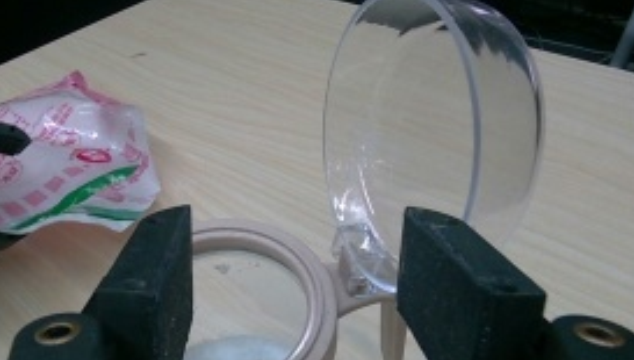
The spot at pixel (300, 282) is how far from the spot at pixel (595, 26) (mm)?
Taking depth into account, the spot at pixel (595, 26) and the spot at pixel (300, 282) are 2034 mm apart.

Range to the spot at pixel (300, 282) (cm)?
The camera is separated from the spot at pixel (300, 282) by 17.6 cm.

